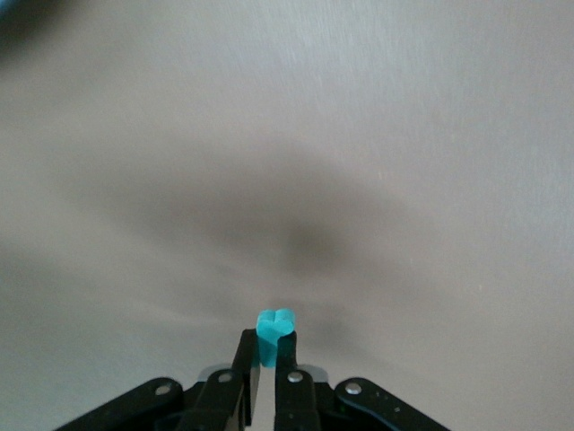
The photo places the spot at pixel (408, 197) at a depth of seven inches.
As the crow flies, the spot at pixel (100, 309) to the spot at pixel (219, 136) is four inches.
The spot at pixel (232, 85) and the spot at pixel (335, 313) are five inches apart.
